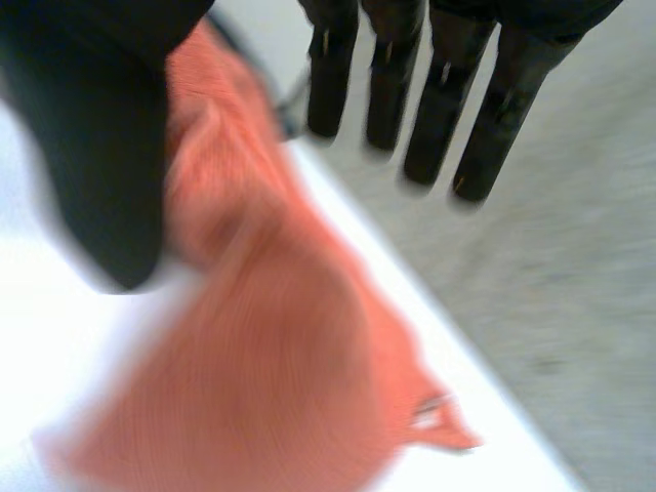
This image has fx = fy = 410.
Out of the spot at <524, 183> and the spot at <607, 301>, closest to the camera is the spot at <607, 301>.
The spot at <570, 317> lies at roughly 0.533 m from the camera.
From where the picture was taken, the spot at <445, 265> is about 0.652 m away.
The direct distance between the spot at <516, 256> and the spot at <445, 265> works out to 0.108 m.
